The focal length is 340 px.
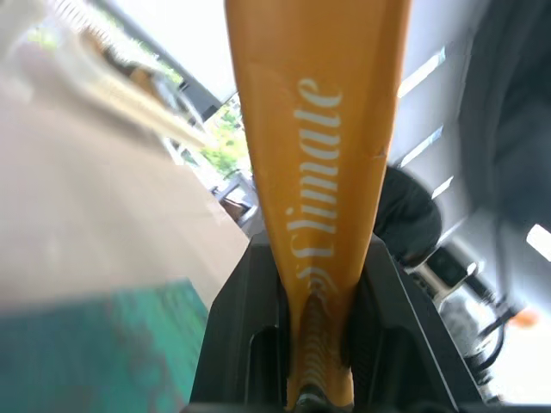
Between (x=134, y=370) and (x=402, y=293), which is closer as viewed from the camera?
(x=402, y=293)

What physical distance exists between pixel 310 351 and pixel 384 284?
0.069 feet

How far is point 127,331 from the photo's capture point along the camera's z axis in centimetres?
25.5

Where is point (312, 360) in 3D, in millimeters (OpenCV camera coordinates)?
(8, 32, 70)

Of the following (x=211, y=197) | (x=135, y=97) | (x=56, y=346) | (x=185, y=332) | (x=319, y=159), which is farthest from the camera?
(x=211, y=197)

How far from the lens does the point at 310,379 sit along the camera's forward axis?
7.1 cm

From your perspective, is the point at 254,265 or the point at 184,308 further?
the point at 184,308

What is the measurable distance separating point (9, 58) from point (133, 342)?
1.278 feet

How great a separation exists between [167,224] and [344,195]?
45.6 cm

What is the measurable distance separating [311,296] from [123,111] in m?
0.49

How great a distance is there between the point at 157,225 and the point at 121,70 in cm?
30.8

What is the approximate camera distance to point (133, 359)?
0.789 ft

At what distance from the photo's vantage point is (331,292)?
0.209 ft

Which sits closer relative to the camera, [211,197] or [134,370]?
[134,370]

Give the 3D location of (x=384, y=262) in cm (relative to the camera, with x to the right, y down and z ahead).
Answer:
(2.2, 1.1, 6.9)

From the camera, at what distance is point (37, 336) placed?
0.20 metres

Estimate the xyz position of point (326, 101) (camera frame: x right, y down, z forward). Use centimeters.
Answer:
(0.8, -1.7, 5.5)

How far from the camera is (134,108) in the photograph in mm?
482

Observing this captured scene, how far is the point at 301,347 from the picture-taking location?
6.9 cm

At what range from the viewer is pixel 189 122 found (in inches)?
27.78

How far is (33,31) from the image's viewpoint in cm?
40.1

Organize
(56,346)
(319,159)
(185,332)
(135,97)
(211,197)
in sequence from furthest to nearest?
(211,197) > (135,97) > (185,332) > (56,346) > (319,159)
